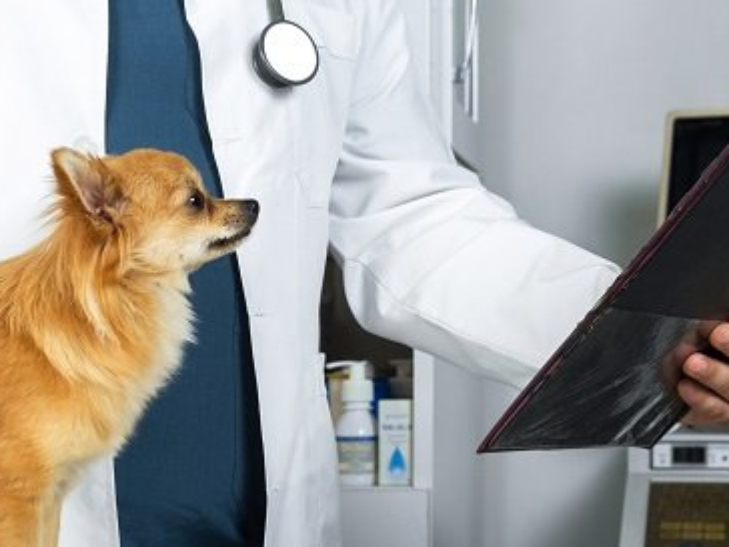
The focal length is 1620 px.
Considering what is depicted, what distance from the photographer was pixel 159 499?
120 cm

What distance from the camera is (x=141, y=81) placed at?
1179mm

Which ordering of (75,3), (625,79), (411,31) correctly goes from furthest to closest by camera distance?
(625,79)
(411,31)
(75,3)

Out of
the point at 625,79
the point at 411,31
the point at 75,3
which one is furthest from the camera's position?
the point at 625,79

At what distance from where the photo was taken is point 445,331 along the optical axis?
4.30ft

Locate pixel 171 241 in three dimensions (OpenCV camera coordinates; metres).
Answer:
(-0.10, -0.02, 0.88)

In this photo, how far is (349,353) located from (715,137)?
21.9 inches

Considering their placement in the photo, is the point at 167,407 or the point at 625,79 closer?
the point at 167,407

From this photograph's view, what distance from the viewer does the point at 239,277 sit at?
1.23 meters

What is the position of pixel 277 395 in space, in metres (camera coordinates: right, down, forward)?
(-0.07, 0.10, 1.27)

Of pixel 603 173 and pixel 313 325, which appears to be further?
pixel 603 173

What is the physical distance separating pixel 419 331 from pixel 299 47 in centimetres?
27

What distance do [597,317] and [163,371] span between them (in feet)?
0.80

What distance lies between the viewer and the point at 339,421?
1.90m

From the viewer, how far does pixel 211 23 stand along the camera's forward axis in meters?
1.20

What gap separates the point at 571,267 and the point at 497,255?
0.26 feet

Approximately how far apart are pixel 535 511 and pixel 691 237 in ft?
5.73

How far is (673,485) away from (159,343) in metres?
1.16

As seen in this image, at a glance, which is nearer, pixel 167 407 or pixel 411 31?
pixel 167 407

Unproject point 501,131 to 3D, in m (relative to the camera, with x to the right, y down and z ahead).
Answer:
(0.22, -0.23, 2.60)

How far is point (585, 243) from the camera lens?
8.39ft

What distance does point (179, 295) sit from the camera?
36.2 inches

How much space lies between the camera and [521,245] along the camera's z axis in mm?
1283
